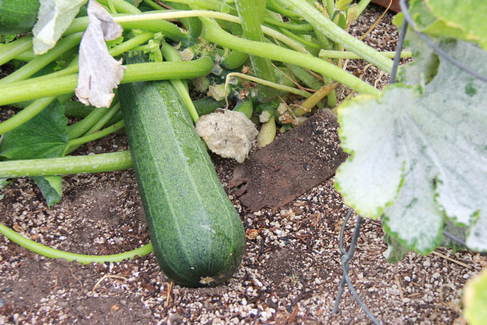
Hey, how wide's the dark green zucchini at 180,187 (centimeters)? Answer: Approximately 9.7 cm.
